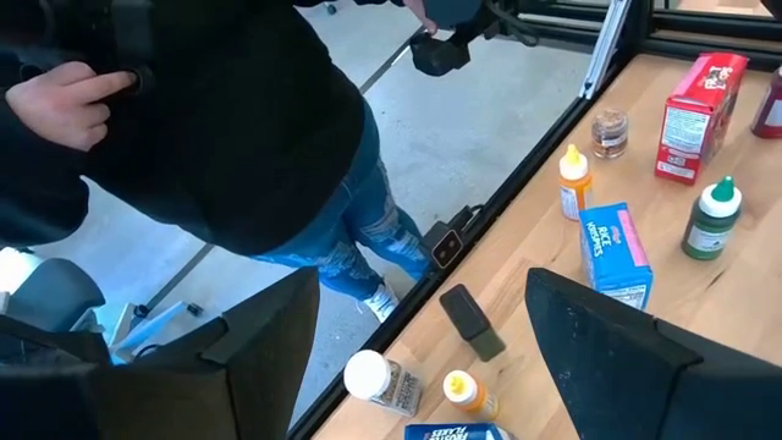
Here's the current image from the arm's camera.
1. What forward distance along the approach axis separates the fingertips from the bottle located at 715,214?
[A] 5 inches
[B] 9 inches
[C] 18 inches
[B]
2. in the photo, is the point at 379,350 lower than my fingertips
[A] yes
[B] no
[A]
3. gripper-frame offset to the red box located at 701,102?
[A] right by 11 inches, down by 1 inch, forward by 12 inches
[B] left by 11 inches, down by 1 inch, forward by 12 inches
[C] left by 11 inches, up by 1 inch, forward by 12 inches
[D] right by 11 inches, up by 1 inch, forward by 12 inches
[D]
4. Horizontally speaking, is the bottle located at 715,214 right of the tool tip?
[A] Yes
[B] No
[A]
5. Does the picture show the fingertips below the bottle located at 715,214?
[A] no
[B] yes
[B]
